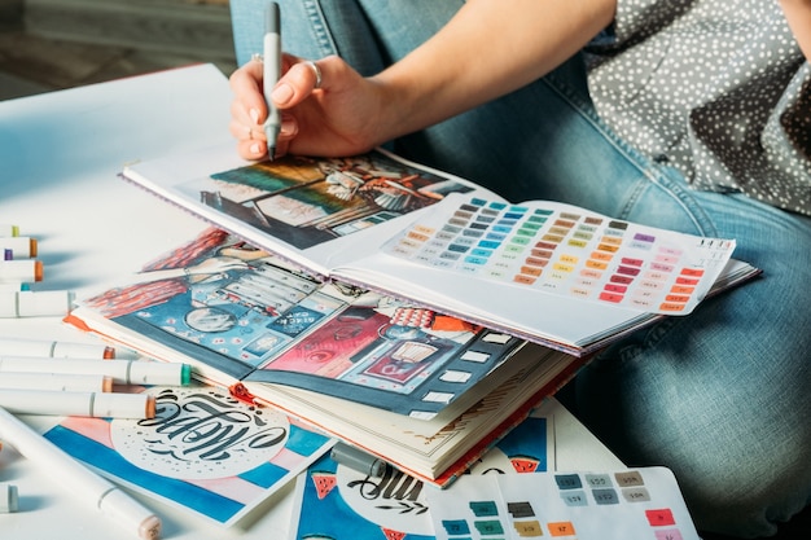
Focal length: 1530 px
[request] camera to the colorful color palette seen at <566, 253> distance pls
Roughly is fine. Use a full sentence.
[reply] Seen from the camera, the colorful color palette seen at <566, 253> lies at a depth of 84 cm.
